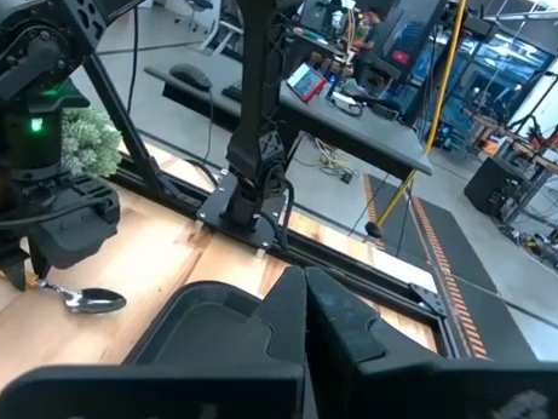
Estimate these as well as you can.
Tell me the distance from the camera to the point at (212, 68). Report lengths in inches. Roughly is fine. Answer in JSON.
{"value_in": 48}
I wonder if the point at (259, 197) is further away from the camera than the point at (34, 287). Answer in JSON.
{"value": true}
the point at (448, 314) further from lens than the point at (114, 336)
Answer in JSON.
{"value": true}
How far from the camera would you say the point at (173, 345) is, in inches? Roughly is fine. Answer in JSON.
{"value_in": 16}
how far away is the point at (121, 240) from the camera in this shot
Report lengths in inches. Roughly is fine. Answer in JSON.
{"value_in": 20}
Quick check: how far is the point at (34, 287) from the point at (448, 314), in inches? Roughly is fine. Answer in JSON.
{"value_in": 25}
